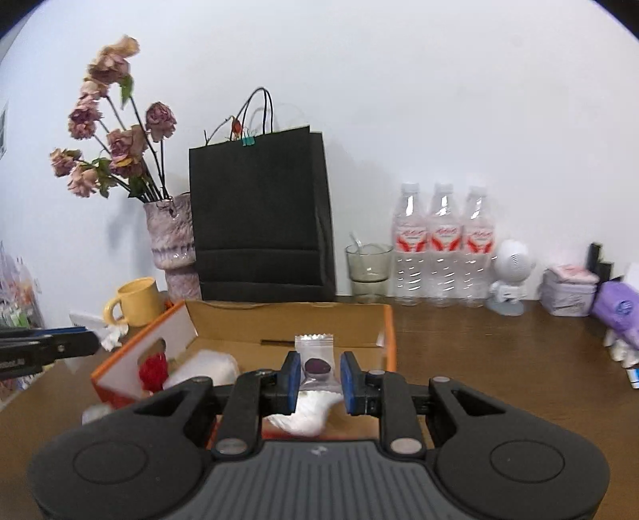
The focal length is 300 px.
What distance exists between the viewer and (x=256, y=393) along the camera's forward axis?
0.269 feet

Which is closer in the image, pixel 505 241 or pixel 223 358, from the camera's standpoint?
pixel 223 358

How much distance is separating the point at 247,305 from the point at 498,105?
57.7cm

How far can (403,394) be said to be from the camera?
8.1 cm

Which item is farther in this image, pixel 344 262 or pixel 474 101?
pixel 344 262

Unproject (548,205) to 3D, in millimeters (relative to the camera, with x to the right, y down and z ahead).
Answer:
(454, -164, 448)

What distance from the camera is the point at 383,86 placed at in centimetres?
45.2

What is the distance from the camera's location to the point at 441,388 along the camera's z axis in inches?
3.22

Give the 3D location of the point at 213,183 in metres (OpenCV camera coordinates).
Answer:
(-0.197, -0.192, 0.497)

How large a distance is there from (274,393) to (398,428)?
43 mm

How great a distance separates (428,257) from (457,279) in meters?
0.074

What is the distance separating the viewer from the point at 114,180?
490 mm

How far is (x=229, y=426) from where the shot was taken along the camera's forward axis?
0.207 ft

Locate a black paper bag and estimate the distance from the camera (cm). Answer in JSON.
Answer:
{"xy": [260, 216], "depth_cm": 49.4}

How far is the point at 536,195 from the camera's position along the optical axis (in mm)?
448

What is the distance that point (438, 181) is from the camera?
49.9 centimetres

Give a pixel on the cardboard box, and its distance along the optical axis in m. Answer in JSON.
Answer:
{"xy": [280, 320], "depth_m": 0.441}

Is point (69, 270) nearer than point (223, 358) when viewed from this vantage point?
No

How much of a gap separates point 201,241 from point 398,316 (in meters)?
0.394
